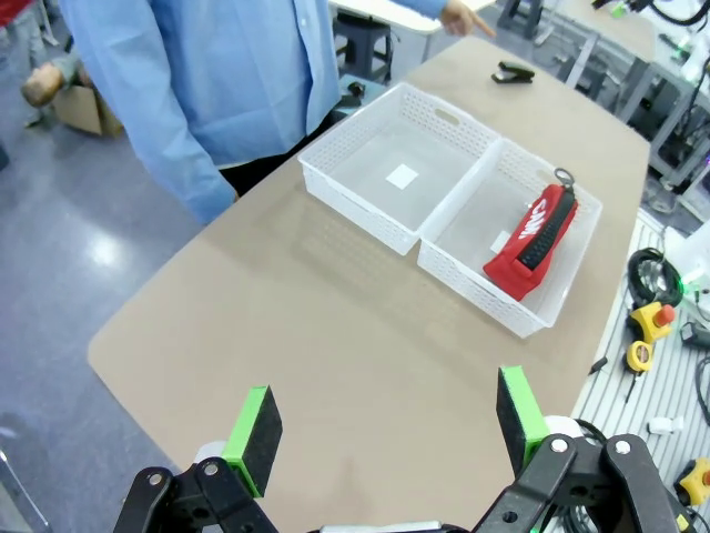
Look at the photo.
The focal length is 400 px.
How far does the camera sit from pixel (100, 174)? 177.2 cm
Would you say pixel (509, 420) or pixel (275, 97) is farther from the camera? pixel (275, 97)
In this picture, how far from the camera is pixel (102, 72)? 41.4 cm
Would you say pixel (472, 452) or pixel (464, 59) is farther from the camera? pixel (464, 59)
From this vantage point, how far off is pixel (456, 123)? 68.9 cm
